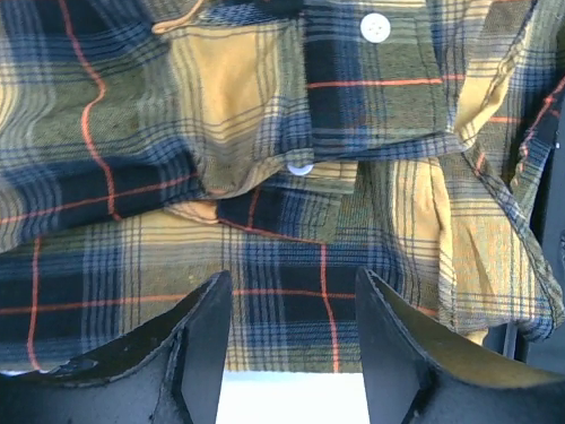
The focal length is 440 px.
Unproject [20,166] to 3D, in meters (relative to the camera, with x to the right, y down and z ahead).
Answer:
(-0.106, -0.018, 0.182)

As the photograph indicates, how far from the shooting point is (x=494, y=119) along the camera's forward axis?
0.677 feet

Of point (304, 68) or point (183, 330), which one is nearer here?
point (183, 330)

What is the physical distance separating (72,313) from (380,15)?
18.9cm

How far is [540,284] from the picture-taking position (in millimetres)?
184

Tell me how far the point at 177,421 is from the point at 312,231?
0.14m

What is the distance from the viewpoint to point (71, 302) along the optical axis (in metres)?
0.20

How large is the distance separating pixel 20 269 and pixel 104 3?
0.12m

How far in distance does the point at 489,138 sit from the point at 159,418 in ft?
0.64

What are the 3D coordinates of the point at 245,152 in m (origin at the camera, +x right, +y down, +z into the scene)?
(-0.015, -0.025, 0.187)

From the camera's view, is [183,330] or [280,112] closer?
[183,330]

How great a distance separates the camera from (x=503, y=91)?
19.9 centimetres

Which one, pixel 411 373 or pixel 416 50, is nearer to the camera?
pixel 411 373

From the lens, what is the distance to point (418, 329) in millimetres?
92

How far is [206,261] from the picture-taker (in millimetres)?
206

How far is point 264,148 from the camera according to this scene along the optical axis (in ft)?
0.59

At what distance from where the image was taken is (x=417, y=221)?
0.632 feet

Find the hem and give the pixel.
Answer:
[288, 364]

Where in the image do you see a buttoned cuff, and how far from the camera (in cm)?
[370,78], 18.4 cm
